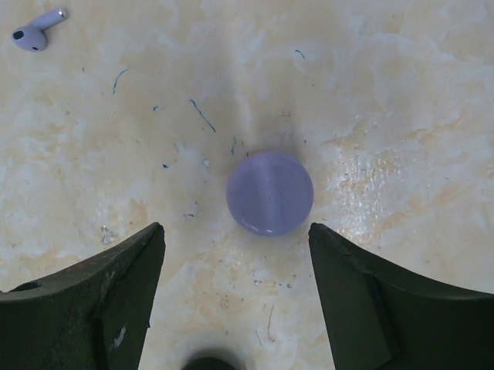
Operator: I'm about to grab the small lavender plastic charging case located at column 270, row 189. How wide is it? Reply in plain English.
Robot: The small lavender plastic charging case located at column 270, row 189 is approximately 0.050 m in width.
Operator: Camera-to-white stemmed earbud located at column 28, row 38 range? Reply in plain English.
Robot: The range from the camera to the white stemmed earbud located at column 28, row 38 is 0.168 m.
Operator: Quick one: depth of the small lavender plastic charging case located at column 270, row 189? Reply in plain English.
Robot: The depth of the small lavender plastic charging case located at column 270, row 189 is 0.170 m.
